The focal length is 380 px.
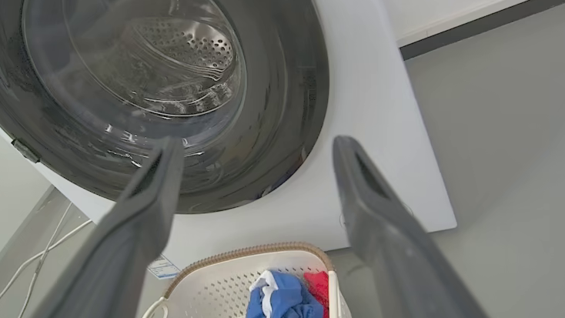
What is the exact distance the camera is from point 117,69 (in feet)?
1.75

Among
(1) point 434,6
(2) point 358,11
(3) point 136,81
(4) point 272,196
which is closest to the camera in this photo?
(2) point 358,11

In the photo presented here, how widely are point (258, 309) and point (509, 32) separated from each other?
893mm

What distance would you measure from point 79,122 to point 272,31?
0.35 m

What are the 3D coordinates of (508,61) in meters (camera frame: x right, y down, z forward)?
(0.519, -0.226, 0.901)

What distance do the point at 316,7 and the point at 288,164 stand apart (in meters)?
0.20

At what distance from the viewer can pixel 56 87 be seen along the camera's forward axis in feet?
1.74

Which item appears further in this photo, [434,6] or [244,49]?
[434,6]

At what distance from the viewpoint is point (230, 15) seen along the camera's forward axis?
402 millimetres

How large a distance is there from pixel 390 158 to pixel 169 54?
0.34 meters

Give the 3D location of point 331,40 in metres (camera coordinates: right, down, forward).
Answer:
(0.055, -0.135, 0.431)

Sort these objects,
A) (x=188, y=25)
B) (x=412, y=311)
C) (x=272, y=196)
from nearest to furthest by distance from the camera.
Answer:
(x=412, y=311)
(x=188, y=25)
(x=272, y=196)

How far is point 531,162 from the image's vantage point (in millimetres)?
701

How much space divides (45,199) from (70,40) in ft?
3.68

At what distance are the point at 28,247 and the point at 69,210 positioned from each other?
0.580 feet

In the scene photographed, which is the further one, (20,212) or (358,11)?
(20,212)

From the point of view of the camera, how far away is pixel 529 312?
0.55 m

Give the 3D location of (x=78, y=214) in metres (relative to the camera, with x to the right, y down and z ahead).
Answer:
(-0.718, 0.197, 1.304)

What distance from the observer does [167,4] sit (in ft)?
1.46

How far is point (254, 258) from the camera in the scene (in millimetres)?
635

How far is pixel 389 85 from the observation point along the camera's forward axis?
46.6 cm

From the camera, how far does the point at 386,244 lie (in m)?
0.08

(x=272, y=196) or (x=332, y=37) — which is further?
(x=272, y=196)
